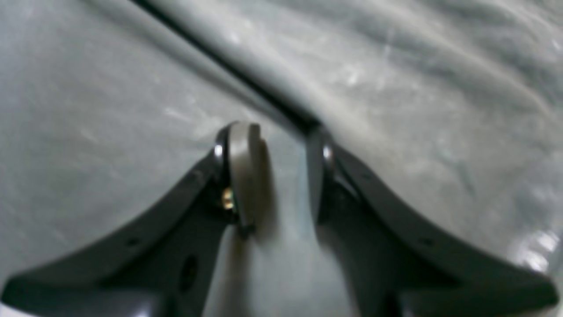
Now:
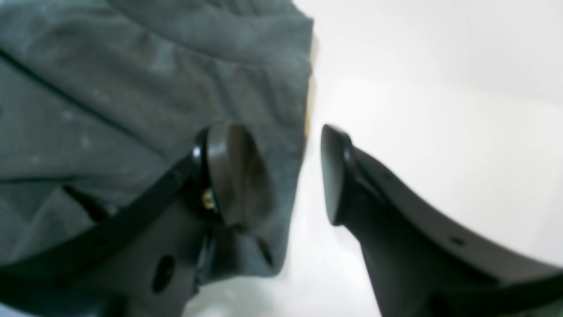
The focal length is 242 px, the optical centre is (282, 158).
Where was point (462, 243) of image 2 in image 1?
on the gripper
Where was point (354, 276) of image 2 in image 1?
out of view
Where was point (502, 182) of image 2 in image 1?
out of view
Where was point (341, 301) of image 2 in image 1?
out of view
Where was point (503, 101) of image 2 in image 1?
out of view
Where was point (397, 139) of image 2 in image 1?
out of view
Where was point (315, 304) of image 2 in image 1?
out of view
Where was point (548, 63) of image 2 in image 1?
out of view
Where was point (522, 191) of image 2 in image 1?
out of view
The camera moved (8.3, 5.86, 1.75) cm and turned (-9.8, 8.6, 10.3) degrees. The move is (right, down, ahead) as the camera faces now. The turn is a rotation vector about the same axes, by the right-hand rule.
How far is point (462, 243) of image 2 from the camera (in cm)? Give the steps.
In image 1: it moves with the camera, so can't triangulate
Depth by eye ≈ 5.2 cm
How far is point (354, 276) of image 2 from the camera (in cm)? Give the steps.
In image 1: out of view, so can't triangulate
Depth by eye ≈ 15.1 cm
